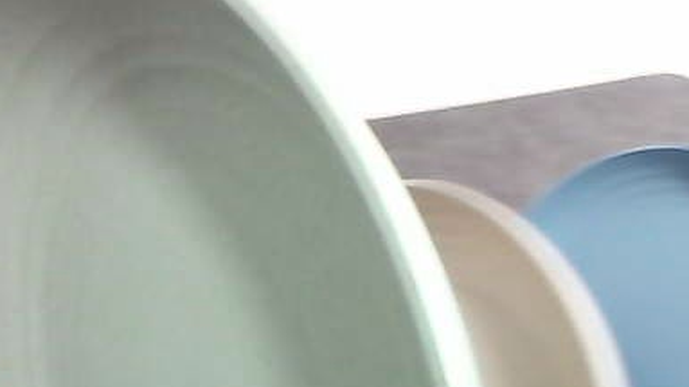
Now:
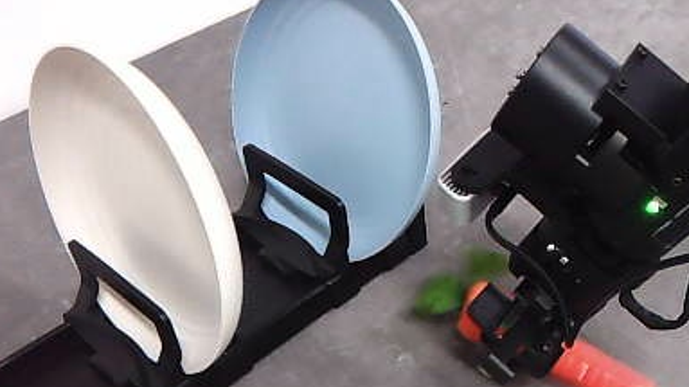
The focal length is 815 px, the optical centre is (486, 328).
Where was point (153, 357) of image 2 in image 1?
out of view
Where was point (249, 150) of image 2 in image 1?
hidden
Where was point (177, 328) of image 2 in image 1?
out of view
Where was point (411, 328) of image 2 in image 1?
out of view
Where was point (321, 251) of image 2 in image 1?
out of view
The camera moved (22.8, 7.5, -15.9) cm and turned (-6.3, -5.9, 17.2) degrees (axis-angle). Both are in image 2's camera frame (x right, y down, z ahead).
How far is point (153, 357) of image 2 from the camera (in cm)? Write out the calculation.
Same point in image 1: out of view, so can't triangulate
Depth by eye ≈ 52.9 cm
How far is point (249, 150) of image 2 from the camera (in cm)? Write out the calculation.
Same point in image 1: hidden, so can't triangulate
Depth by eye ≈ 59.7 cm
